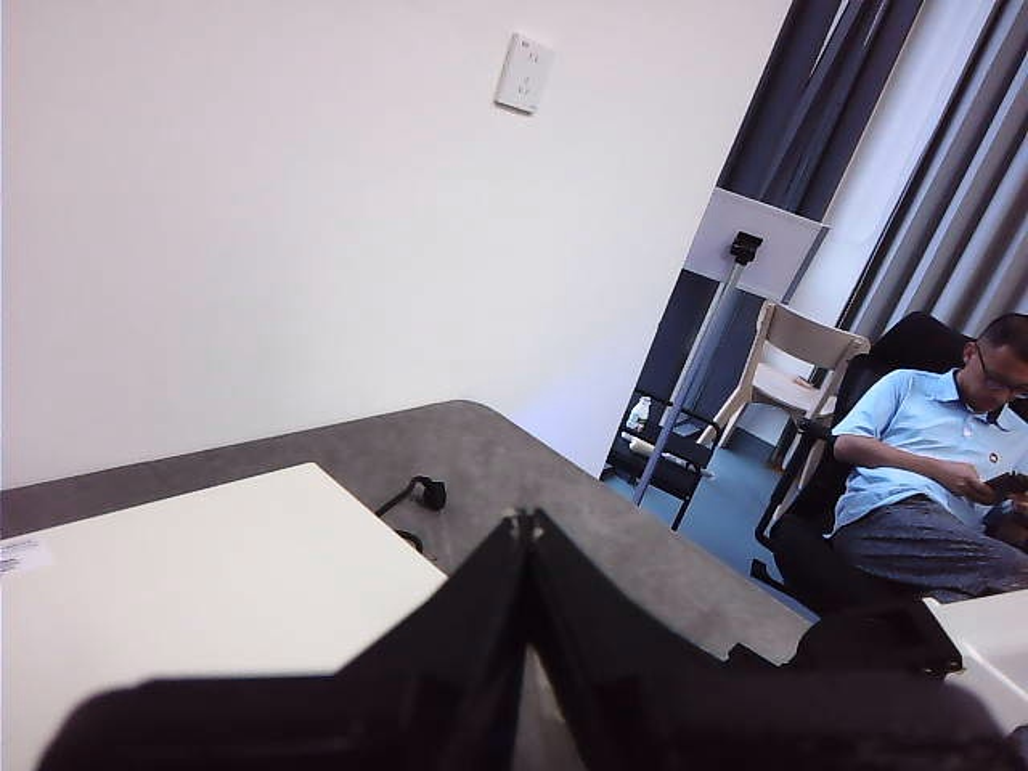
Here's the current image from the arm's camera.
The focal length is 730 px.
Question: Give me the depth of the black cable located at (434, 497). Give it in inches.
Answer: 35.1 in.

